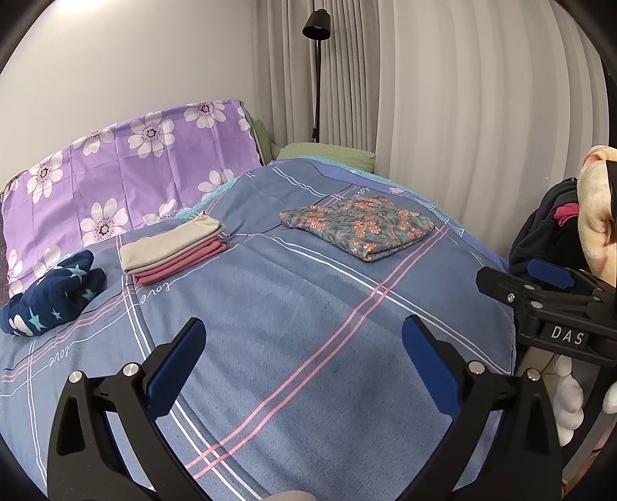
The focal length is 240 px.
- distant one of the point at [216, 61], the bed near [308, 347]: the point at [216, 61]
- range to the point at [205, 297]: 35.6 cm
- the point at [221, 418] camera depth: 20.2 cm
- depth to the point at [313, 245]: 45.2 cm
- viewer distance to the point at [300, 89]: 118.6 cm
